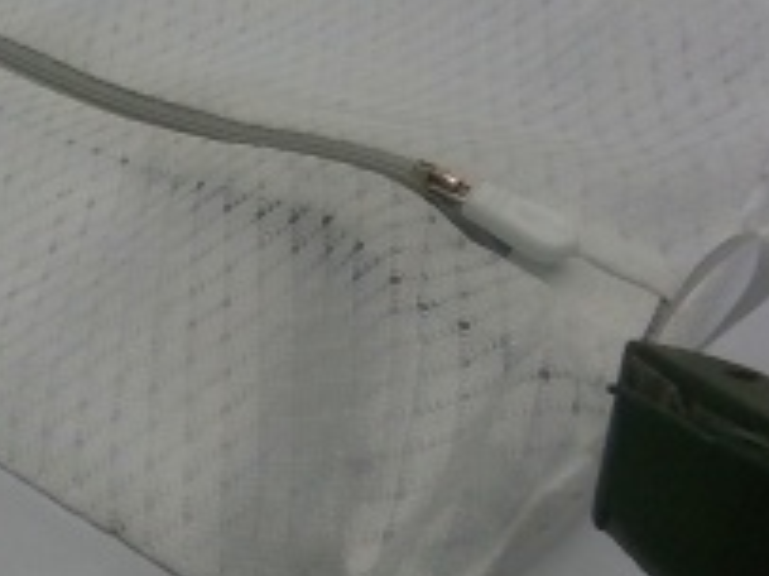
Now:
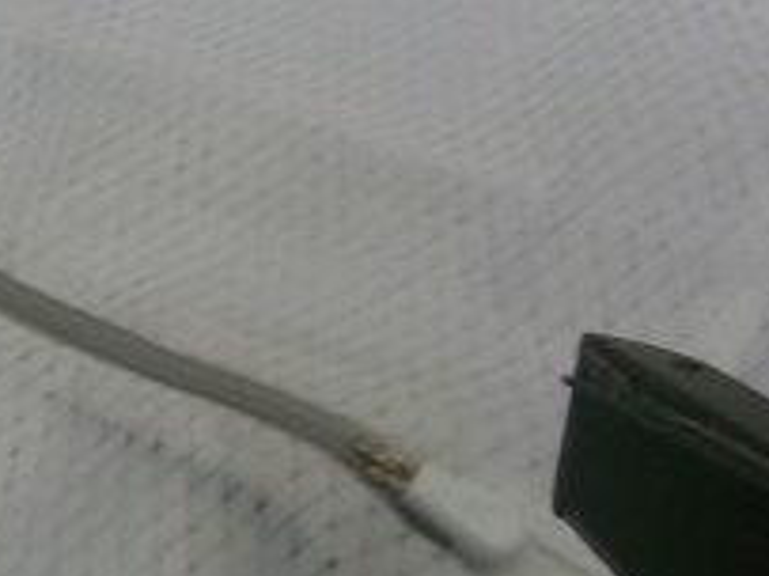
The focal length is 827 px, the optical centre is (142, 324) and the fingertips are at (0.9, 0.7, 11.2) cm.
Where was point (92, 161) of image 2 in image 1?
out of view
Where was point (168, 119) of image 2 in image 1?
out of view
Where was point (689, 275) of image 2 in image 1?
[739, 51]
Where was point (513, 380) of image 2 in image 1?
[566, 138]
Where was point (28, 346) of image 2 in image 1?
[103, 121]
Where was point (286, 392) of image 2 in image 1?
[350, 141]
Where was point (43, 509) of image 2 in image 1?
[117, 243]
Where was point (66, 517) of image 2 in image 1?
[139, 246]
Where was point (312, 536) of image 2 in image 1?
[375, 233]
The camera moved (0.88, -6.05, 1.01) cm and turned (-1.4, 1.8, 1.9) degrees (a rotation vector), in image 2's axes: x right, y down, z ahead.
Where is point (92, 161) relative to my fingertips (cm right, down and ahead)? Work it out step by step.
Same point in image 1: out of view, so can't triangulate
Depth by eye ≈ 22.1 cm
Right of the camera = (x − centre x) × depth ÷ focal length = (92 − 142) × 22.1 ÷ 827 = -1.3 cm
Down from the camera = (y − centre y) × depth ÷ focal length = (161 − 324) × 22.1 ÷ 827 = -4.4 cm
From the fingertips = (right, down, depth) − fingertips = (-1.3, -4.4, 22.1) − (0.9, 0.7, 11.2) = (-2.2, -5.1, 10.9) cm
Would the fingertips close on that exact spot? no
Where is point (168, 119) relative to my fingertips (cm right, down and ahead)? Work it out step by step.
Same point in image 1: out of view, so can't triangulate
Depth by eye ≈ 22.4 cm
Right of the camera = (x − centre x) × depth ÷ focal length = (168 − 142) × 22.4 ÷ 827 = 0.7 cm
Down from the camera = (y − centre y) × depth ÷ focal length = (119 − 324) × 22.4 ÷ 827 = -5.6 cm
From the fingertips = (right, down, depth) − fingertips = (0.7, -5.6, 22.4) − (0.9, 0.7, 11.2) = (-0.2, -6.3, 11.2) cm
Would the fingertips close on that exact spot? no
